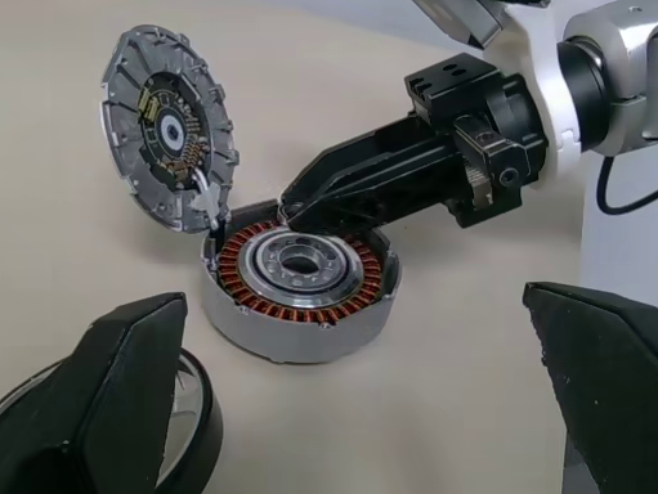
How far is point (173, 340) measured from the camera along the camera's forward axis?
0.308 feet

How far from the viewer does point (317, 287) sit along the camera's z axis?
206 mm

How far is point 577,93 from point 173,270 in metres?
0.189

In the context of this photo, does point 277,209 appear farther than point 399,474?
Yes

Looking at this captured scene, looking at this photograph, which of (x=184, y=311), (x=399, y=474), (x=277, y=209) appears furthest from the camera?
(x=277, y=209)

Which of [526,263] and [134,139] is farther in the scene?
[526,263]

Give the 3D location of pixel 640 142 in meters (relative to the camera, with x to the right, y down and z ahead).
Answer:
(0.134, -0.045, 0.223)

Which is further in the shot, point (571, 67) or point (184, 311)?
point (571, 67)

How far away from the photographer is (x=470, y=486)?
175 mm

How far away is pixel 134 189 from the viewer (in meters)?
0.186

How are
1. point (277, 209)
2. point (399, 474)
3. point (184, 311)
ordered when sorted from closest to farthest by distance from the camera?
point (184, 311) < point (399, 474) < point (277, 209)

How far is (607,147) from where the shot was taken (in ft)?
0.741

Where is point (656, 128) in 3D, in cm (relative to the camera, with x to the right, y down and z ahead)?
(13.6, -5.0, 21.7)

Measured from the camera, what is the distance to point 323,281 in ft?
0.686

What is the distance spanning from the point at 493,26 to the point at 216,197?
12.8 centimetres

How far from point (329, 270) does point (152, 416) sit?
0.138m

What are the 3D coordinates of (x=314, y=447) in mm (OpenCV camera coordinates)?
(-5, 70, 177)

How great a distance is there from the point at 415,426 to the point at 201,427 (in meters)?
0.085

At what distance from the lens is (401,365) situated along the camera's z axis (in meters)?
0.214

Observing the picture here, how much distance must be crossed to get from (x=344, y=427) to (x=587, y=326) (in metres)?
0.119

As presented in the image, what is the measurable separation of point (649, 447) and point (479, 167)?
0.130m

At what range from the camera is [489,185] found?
19.4 centimetres

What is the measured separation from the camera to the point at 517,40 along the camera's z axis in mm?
187
